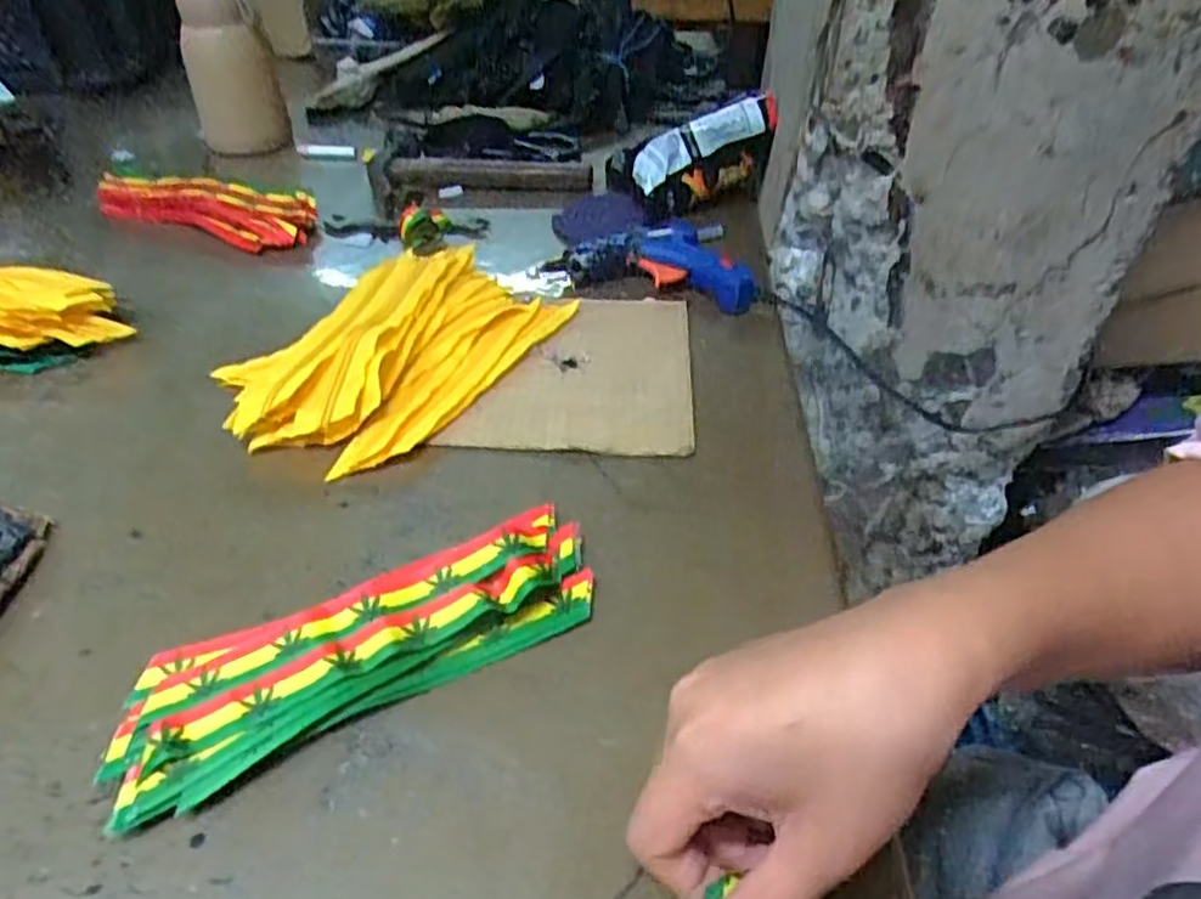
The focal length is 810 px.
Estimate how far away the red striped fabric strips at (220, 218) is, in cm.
62.6
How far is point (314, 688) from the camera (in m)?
0.32
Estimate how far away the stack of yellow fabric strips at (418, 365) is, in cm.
48.7
